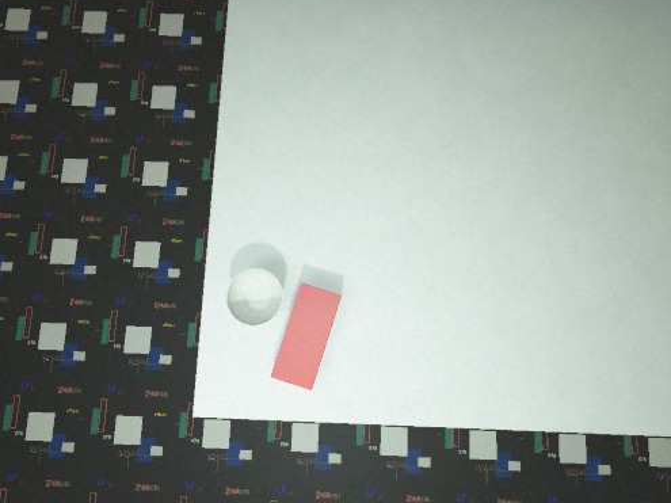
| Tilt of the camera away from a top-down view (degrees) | 8 |
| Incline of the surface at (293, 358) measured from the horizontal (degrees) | 0 |
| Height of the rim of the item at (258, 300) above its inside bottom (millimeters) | 43 |
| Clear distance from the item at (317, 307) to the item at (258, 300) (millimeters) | 20 |
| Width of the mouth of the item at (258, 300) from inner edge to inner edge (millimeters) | 98 |
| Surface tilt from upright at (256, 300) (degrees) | 89 |
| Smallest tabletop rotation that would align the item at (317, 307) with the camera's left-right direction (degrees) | 72 |
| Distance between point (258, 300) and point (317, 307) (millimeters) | 118 |
